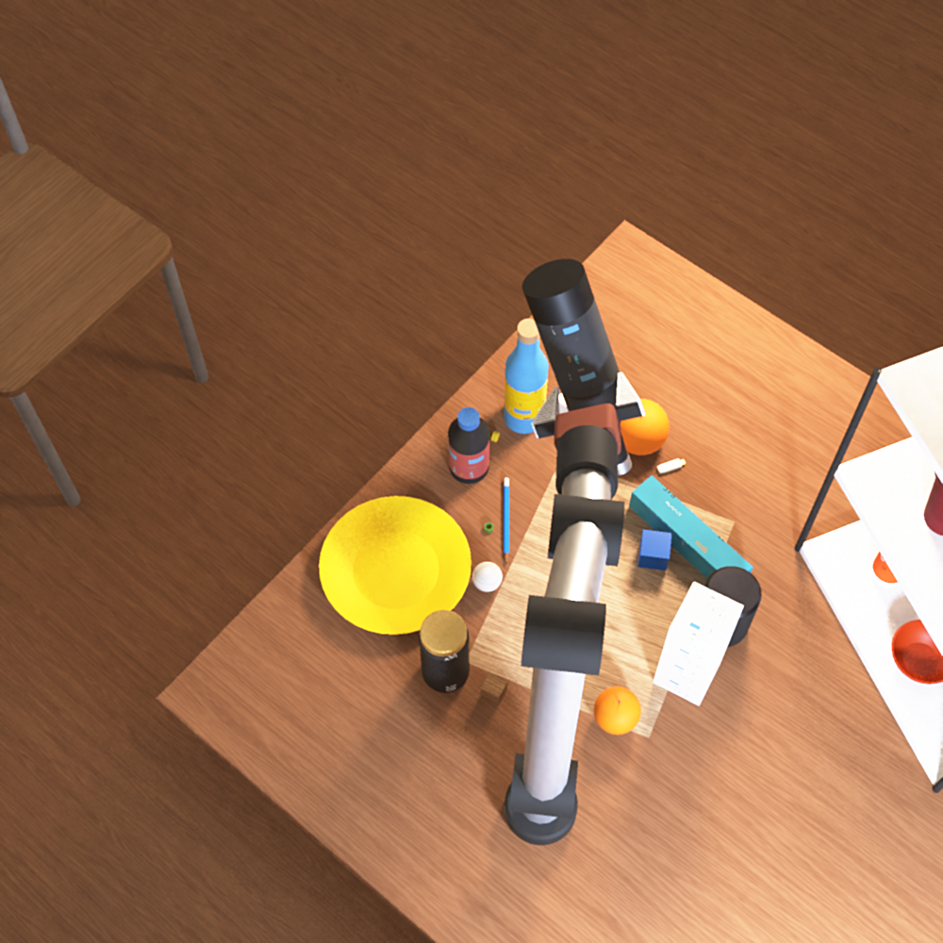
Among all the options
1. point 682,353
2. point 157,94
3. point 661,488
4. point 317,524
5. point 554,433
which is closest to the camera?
point 554,433

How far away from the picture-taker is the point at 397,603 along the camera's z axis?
2002 millimetres

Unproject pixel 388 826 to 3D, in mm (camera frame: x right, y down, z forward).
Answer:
(-107, 454, 1860)

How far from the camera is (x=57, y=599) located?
113.45 inches

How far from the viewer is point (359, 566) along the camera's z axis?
2.029 meters

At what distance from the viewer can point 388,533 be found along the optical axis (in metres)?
2.053

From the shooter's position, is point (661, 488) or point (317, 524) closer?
point (661, 488)

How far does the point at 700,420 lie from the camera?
7.033 ft

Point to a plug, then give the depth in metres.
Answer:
(670,466), 2.098 metres

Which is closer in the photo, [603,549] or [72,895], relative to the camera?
[603,549]

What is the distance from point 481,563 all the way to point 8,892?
1.218 metres

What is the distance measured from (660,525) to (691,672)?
252mm

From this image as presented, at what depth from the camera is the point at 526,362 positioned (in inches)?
78.25

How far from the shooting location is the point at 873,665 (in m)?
1.946

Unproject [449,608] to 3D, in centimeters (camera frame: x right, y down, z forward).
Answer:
(-3.0, 18.6, 197.7)

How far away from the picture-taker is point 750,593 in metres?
1.891

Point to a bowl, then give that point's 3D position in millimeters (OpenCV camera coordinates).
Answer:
(917, 653), at (597, 244, 1949)

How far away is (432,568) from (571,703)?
55.0 cm

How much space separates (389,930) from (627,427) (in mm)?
1078
